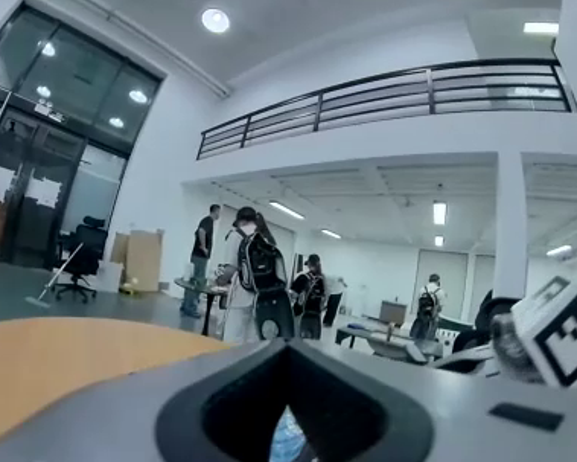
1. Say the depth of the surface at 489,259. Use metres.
4.40
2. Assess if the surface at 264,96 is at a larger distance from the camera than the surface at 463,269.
No
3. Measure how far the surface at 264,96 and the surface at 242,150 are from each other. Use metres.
1.22
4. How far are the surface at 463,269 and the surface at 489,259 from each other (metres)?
0.71
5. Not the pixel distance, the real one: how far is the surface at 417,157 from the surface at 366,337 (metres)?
1.80
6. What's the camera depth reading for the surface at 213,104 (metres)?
4.78
